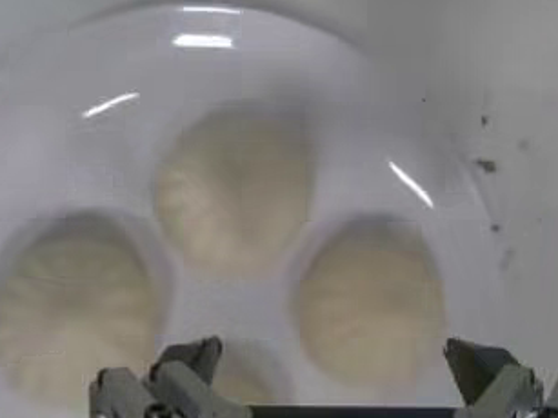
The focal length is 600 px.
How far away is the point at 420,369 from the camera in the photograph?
33.1cm

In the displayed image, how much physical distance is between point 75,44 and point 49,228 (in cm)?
9.3

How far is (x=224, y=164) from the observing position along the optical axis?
1.059 ft

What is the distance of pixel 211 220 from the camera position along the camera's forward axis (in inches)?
12.59

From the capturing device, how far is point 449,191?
332mm

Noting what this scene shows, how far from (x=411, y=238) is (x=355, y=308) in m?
0.050

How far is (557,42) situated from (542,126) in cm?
5.6

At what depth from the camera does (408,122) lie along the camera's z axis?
0.329 meters

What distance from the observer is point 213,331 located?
314 millimetres

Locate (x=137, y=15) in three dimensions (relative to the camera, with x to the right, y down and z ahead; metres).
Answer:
(-0.073, -0.100, 0.312)

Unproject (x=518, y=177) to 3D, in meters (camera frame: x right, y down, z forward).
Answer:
(0.147, -0.019, 0.357)

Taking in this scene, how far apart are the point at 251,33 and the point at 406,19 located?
0.099 metres

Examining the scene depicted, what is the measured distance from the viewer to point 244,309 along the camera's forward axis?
0.319m

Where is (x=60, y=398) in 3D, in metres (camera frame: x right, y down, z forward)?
(-0.105, 0.092, 0.292)

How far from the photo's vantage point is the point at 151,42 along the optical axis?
1.030ft

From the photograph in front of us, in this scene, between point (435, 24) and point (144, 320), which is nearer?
point (144, 320)

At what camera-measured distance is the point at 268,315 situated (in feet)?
1.054

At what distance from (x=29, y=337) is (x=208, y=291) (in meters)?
0.089

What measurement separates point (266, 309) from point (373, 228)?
0.246 ft
